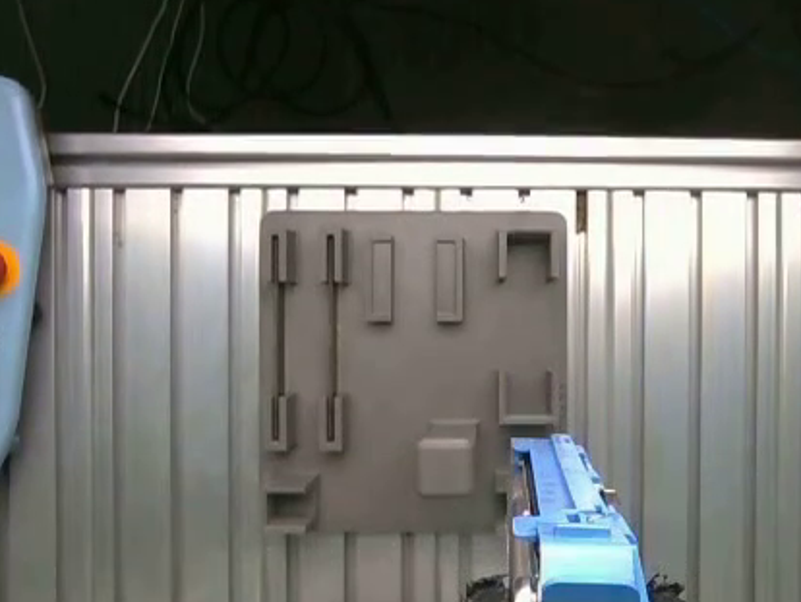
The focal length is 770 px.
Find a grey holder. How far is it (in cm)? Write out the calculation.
Pixel: (413, 328)
Endpoints: (414, 213), (414, 531)
Span in pixels = 531 - 213 = 318 px
True span ≈ 21.7 cm
Depth = focal length · true span / span in pixels = 770 · 21.7 / 318 = 52.5 cm
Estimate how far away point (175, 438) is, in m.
0.525
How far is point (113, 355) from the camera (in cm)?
52.4
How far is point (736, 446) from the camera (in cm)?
53.5
